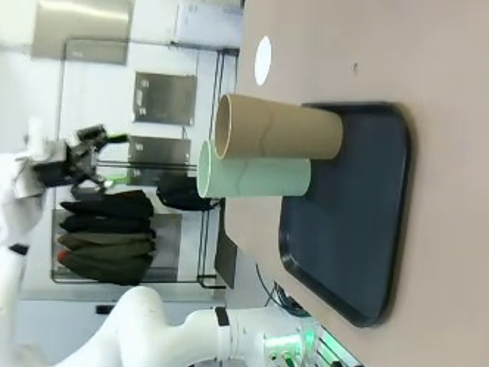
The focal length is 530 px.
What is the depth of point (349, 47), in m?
0.669
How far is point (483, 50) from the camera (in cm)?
42.7
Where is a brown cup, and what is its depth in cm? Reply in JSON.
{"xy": [252, 126], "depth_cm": 63.6}
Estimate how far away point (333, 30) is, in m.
0.718
